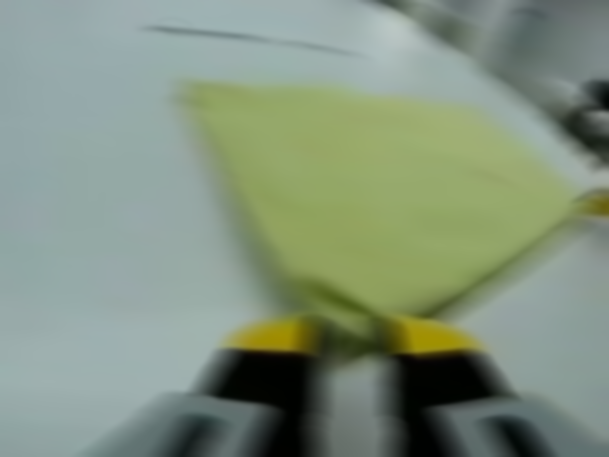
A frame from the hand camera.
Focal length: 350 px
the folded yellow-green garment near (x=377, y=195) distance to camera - 0.216 m
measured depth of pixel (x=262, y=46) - 0.352 m
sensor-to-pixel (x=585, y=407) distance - 0.132 m
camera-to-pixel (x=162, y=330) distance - 0.121 m
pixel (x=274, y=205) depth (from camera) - 0.179 m
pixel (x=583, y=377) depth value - 0.147 m
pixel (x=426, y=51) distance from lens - 0.616 m
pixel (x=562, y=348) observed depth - 0.163 m
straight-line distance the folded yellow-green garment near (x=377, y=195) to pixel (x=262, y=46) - 0.247 m
